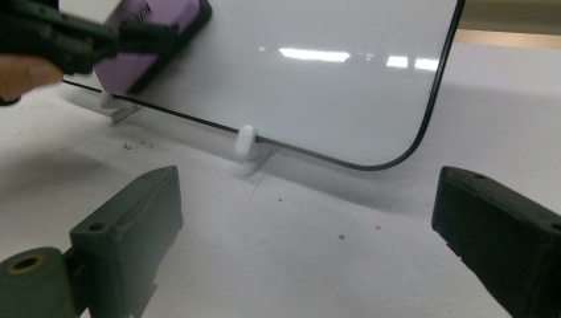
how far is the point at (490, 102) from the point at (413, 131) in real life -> Roughly 0.141 m in a straight line.
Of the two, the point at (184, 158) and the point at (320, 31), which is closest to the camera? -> The point at (320, 31), I think.
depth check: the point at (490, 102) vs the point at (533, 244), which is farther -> The point at (490, 102) is the more distant one.
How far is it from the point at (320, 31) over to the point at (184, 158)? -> Roughly 0.141 m in a straight line.
